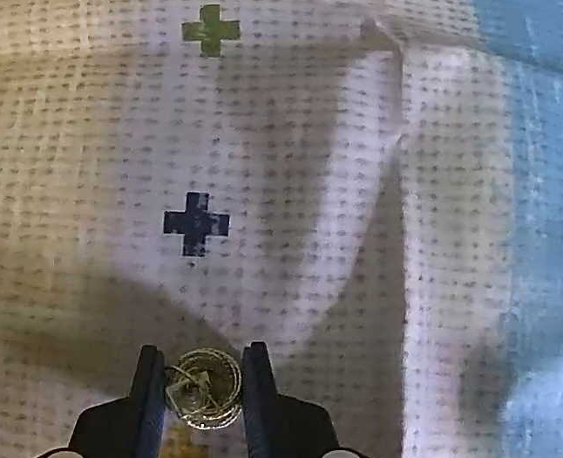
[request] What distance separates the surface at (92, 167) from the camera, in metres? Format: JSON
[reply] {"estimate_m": 0.137}
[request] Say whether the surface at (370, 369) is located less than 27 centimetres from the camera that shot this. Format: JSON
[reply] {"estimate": true}
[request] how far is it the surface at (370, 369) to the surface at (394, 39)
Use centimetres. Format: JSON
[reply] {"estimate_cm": 9.2}
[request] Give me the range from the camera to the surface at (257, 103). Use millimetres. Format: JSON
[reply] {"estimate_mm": 142}
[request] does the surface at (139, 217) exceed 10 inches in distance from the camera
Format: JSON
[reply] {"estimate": false}
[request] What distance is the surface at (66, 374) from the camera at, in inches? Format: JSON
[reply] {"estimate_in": 4.8}
